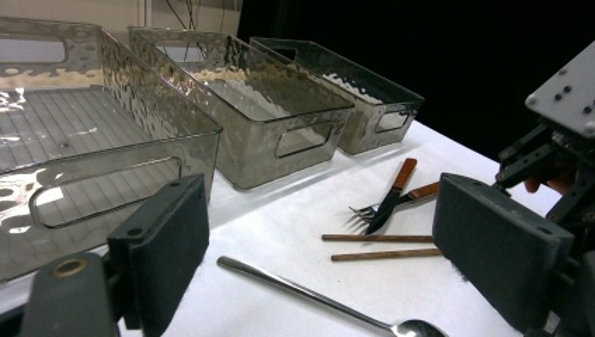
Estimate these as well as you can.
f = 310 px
<question>Checking: how far is the point at (2, 174) from my camera right now? Give it in millimetres. Roughly is fine. Don't use digits.</question>
<answer>one hundred forty-one millimetres</answer>
<question>Length of the straight line joining the point at (219, 263) and the point at (317, 266)? Give it in millimetres. Roughly is fine. Don't use digits.</question>
<answer>seventy-six millimetres</answer>
<question>Which sits further from the lens, the point at (407, 212) or the point at (393, 266)?</question>
<answer>the point at (407, 212)</answer>
<question>Depth-wise, which is further back, the point at (503, 320) or the point at (462, 114)?</question>
<answer>the point at (462, 114)</answer>
<question>How far away does the point at (317, 266) sit from the point where this was shot? Give it in millimetres. Roughly is fine. Don't use digits.</question>
<answer>two hundred forty-two millimetres</answer>
<question>Compute the depth of the point at (219, 263) in camera coordinates. Give it in millimetres. Roughly is fine. Don't use digits.</question>
<answer>two hundred nineteen millimetres</answer>
